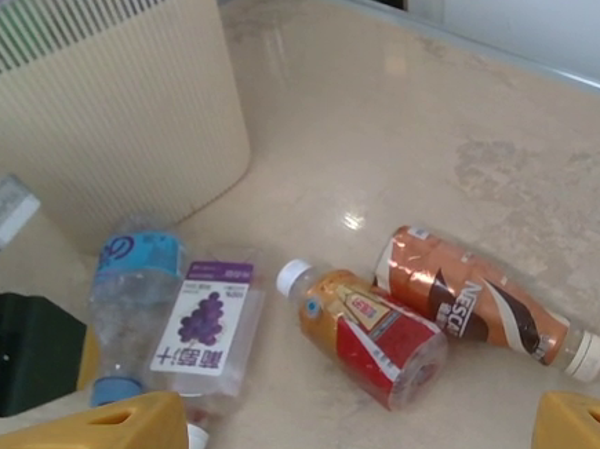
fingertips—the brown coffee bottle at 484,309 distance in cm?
28.7
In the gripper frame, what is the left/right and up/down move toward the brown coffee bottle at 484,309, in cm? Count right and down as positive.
8.3, 14.5
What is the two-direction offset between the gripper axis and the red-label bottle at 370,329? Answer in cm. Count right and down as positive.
0.5, 14.9
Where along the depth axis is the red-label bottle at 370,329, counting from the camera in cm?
35.2
